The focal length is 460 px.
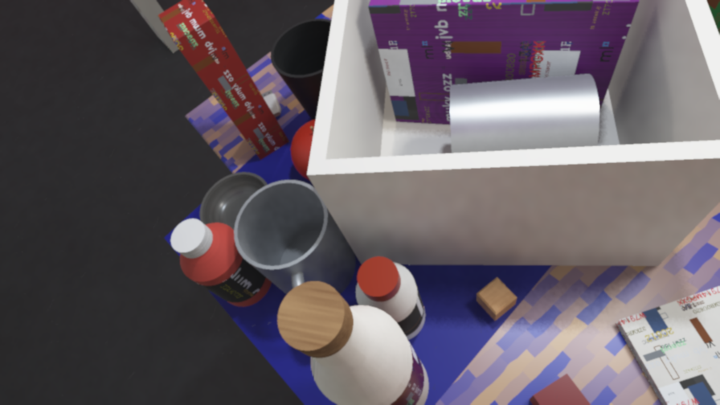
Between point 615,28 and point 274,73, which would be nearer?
point 615,28

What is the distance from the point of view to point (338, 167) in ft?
1.01

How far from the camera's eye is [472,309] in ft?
1.35

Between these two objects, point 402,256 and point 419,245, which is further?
point 402,256

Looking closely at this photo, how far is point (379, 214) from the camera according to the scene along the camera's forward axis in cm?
35.4

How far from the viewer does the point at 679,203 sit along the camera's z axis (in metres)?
0.30

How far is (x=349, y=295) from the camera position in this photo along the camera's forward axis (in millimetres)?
443

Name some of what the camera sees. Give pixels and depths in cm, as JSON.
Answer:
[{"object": "box", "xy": [223, 73], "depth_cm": 43.5}, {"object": "cube", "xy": [496, 299], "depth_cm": 38.9}, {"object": "mug", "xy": [290, 234], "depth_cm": 47.0}]

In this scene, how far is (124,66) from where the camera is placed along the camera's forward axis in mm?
1776

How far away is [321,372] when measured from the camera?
0.25m

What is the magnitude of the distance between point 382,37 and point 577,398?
0.33 m

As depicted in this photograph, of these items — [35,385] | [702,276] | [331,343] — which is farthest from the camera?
[35,385]

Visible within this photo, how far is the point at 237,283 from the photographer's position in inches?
16.40

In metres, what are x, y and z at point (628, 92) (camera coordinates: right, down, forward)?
(0.245, -0.100, 0.423)

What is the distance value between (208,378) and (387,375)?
100.8 centimetres

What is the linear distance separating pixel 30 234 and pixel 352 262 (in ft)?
4.81

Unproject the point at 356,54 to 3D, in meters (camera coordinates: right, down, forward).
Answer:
(-0.003, -0.130, 0.408)

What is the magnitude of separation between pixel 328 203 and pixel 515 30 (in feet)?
0.68
